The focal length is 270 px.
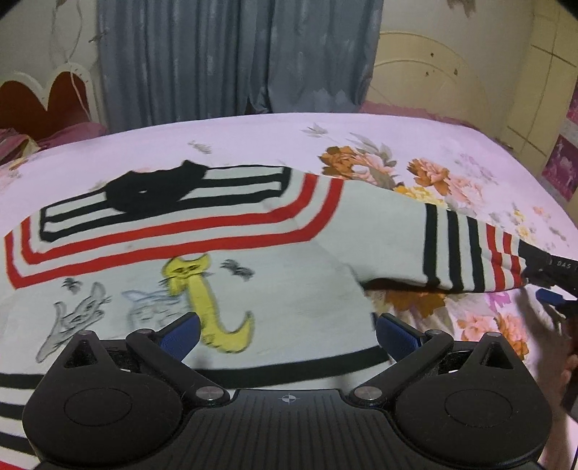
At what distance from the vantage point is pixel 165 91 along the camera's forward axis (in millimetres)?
1216

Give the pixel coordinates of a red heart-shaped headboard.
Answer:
(52, 101)

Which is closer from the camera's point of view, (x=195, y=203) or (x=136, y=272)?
(x=136, y=272)

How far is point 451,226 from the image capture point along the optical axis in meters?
0.328

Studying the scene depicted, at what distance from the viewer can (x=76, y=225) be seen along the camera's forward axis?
279 mm

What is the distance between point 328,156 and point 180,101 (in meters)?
1.288

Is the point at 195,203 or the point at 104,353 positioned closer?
the point at 104,353

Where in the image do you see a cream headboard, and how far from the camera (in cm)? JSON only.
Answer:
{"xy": [432, 72], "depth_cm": 138.8}

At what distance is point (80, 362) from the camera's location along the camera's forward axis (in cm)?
6.9

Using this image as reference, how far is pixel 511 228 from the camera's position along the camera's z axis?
34.5 cm

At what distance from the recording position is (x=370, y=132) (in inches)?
20.71

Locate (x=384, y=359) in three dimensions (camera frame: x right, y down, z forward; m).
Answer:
(0.080, 0.091, 0.200)

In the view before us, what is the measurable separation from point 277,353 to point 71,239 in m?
0.289

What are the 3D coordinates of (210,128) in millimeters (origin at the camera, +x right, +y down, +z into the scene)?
(-156, -239, 486)

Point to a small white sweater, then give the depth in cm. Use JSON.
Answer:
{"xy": [296, 289], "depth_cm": 24.3}

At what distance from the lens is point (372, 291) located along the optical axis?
25.7cm

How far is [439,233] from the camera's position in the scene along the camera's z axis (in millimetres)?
317

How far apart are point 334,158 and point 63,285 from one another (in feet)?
1.418

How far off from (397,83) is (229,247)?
1773mm

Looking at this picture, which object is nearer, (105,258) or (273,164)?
(105,258)
